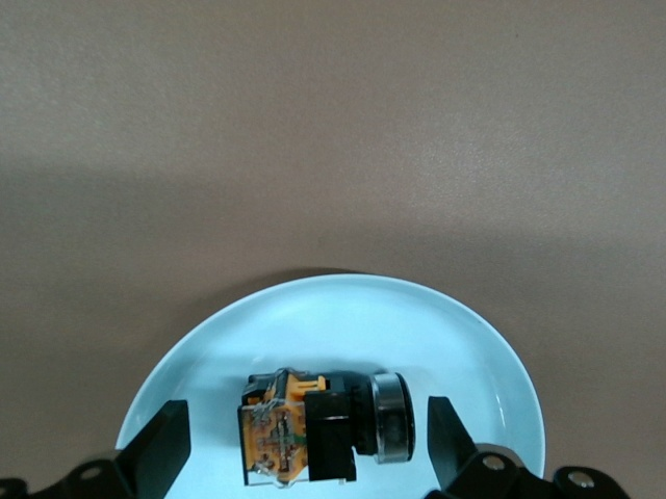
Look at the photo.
**Does the blue plate at (343, 318) lie beyond 9 cm of the camera? Answer in JSON.**
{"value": true}

**The orange switch at (313, 427) is how far from the camera, in cm? Answer in JSON.**
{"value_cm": 15.3}

**What distance separates the spot at (306, 106) from the camera, in cm? Answer in JSON.**
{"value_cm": 16.1}

**From this vantage point, how far off is the spot at (444, 480), in cm? Answer in JSON.**
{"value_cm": 12.6}

**How far is the blue plate at (343, 318) to the orange switch at (313, 427), in cm? Answer in JSON.**
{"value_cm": 4.6}

**Estimate the distance between the camera and the spot at (399, 434). I need it in cm. Answer in JSON.**
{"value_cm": 15.4}

**How far apart are the spot at (641, 208) and the spot at (111, 81) in real space, point to point, in cm? Answer in JSON.**
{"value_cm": 23.5}

